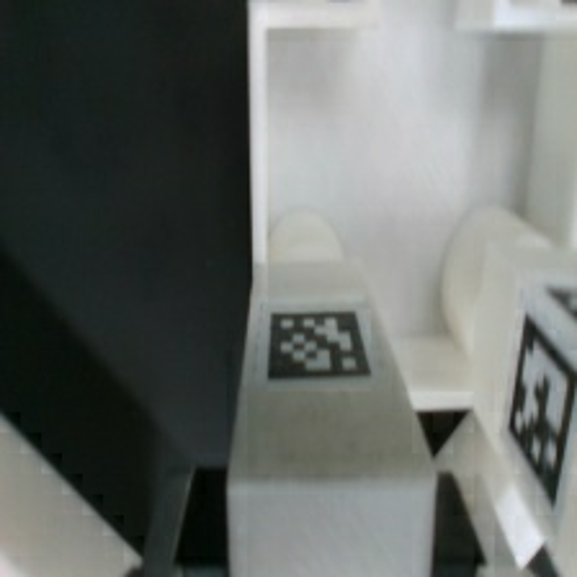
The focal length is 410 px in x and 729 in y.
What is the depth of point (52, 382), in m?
0.156
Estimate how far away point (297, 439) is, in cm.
6.8
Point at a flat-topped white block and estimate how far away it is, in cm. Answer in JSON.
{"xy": [331, 472], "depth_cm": 6.3}
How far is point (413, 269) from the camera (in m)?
0.154
